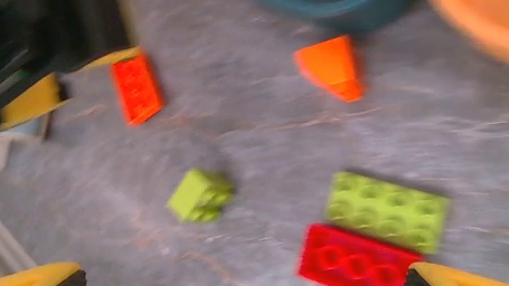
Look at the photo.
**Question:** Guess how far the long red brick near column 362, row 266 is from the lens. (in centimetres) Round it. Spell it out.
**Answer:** Twenty-four centimetres.

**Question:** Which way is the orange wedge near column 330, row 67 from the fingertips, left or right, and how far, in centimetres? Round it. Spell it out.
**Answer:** Right five centimetres.

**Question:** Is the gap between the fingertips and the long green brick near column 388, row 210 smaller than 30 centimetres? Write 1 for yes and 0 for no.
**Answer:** 1

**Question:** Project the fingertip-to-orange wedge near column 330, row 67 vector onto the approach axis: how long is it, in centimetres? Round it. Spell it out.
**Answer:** Eighteen centimetres.

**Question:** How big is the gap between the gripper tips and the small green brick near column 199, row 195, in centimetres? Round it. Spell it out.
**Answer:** Twenty centimetres.

